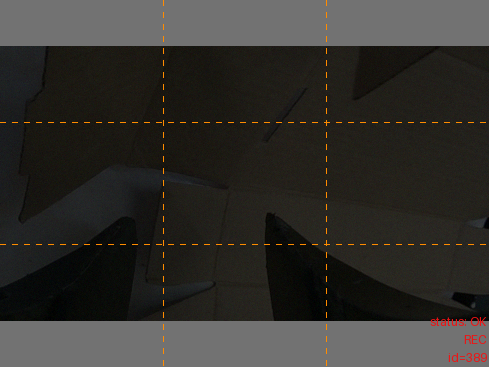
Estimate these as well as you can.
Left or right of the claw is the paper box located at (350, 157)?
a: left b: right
b
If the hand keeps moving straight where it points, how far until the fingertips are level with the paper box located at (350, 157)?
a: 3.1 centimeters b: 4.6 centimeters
b
